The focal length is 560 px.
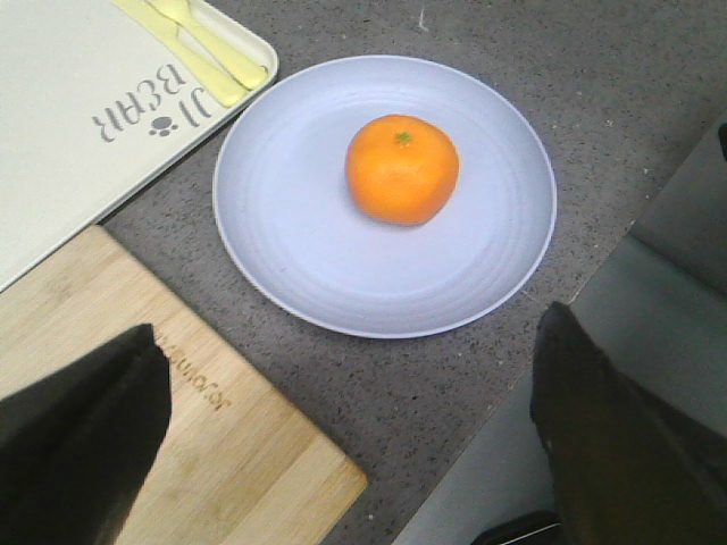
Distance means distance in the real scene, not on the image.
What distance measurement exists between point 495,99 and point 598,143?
8.2 centimetres

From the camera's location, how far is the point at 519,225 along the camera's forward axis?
36.4cm

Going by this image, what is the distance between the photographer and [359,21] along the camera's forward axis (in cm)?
47.3

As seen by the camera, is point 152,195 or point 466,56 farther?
point 466,56

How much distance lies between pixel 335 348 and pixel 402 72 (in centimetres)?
21.1

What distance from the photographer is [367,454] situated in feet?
1.024

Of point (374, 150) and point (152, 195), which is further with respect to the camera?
point (152, 195)

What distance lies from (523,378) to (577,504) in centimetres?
25.1

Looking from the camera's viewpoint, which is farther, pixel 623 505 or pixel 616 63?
pixel 616 63

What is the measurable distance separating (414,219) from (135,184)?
0.620ft

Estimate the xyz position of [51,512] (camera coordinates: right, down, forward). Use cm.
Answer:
(-3.9, 3.3, 7.1)

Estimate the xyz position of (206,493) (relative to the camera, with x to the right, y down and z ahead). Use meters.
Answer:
(-0.082, 0.128, 0.291)

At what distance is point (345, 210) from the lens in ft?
1.256

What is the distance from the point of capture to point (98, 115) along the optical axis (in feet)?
1.384

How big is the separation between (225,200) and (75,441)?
11.79 inches

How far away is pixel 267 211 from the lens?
0.379 metres

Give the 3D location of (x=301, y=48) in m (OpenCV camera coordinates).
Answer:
(-0.052, -0.163, 0.459)

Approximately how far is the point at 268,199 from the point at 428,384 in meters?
0.164

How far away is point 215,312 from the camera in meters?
0.351

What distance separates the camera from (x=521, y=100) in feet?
1.409

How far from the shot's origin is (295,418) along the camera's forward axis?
30.9cm

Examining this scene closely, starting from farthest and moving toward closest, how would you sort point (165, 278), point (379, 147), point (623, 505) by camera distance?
point (165, 278) → point (379, 147) → point (623, 505)

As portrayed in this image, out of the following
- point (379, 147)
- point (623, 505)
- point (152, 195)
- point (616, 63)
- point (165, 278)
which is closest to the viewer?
point (623, 505)
